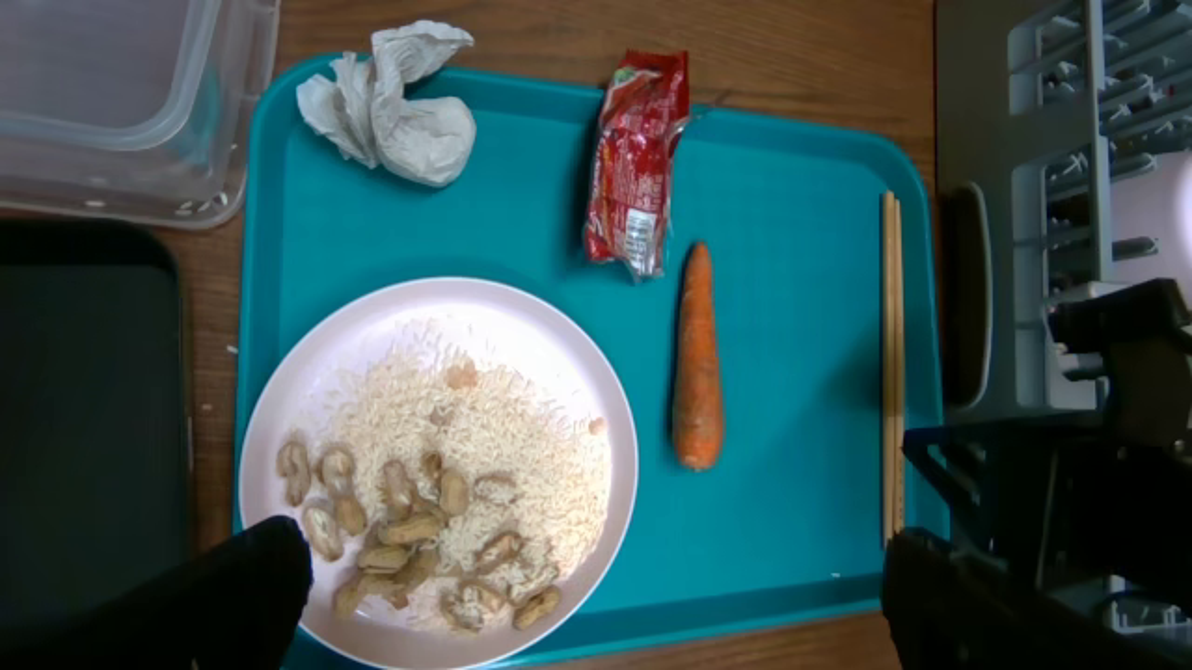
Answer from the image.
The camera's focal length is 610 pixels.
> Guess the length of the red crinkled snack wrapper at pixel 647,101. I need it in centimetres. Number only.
11.7
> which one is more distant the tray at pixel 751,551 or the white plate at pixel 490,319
tray
